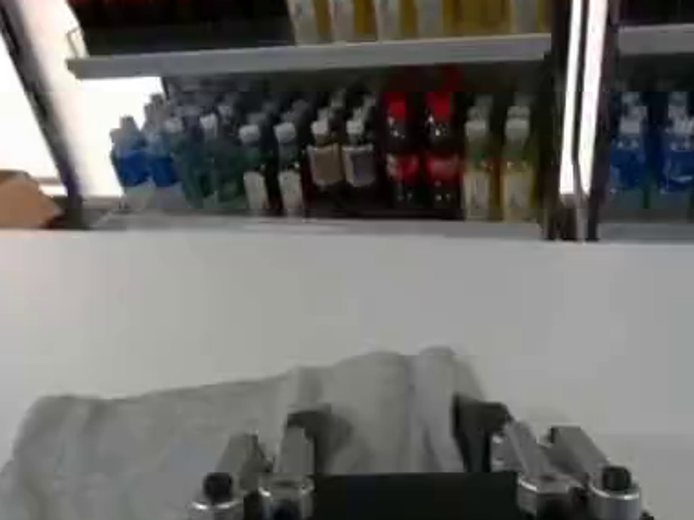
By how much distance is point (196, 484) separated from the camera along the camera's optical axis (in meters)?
0.214

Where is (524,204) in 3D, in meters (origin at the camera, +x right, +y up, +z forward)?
(0.320, 0.099, 1.078)

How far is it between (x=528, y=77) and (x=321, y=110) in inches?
15.74

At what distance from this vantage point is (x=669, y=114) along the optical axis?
38.92 inches

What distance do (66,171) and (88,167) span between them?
2.58 inches

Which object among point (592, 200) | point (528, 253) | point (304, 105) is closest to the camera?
point (528, 253)

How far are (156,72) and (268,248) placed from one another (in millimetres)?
914

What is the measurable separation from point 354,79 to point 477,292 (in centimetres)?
106.3

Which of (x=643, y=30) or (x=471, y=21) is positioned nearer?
(x=643, y=30)

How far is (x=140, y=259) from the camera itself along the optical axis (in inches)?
14.24

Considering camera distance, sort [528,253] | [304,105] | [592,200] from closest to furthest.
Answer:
[528,253], [592,200], [304,105]

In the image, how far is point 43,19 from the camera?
117.9 cm

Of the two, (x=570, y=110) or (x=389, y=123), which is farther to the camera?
(x=389, y=123)

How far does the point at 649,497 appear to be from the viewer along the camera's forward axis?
18.4cm

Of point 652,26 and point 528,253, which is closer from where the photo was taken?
point 528,253

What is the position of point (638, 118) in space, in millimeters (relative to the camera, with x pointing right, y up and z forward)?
(479, 233, 980)

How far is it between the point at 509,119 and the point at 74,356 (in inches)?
36.88

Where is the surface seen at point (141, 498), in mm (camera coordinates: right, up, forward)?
(-72, -84, 213)

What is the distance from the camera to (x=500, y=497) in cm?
14.3

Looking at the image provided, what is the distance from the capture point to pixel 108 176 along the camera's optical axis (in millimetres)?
1345

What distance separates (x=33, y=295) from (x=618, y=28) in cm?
83.8

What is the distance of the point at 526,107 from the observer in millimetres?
1085

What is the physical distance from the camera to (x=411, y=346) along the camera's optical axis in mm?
262
